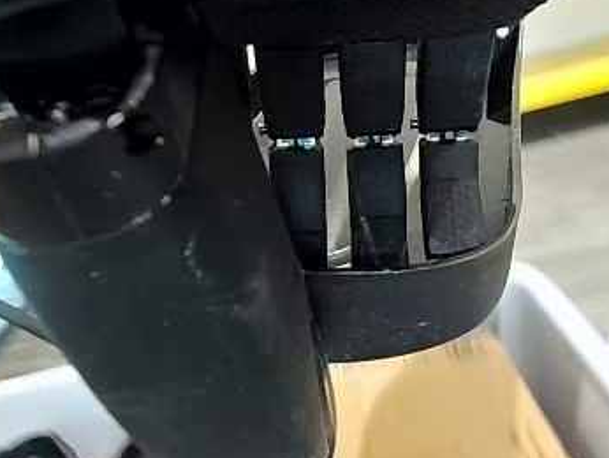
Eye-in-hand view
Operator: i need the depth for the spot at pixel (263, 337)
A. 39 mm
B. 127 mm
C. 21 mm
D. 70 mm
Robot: D.
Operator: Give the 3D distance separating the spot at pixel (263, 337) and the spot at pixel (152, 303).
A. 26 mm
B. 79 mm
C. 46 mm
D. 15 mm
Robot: D.
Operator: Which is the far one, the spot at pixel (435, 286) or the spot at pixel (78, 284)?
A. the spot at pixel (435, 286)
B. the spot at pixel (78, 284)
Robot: A.
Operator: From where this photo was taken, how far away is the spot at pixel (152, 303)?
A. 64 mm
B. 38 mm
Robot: A.
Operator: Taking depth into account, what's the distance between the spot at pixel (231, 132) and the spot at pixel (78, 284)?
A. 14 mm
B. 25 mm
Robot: B.
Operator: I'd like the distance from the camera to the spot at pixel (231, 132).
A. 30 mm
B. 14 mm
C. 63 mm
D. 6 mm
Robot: C.
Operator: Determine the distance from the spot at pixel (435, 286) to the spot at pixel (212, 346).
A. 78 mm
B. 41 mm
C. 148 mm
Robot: B.
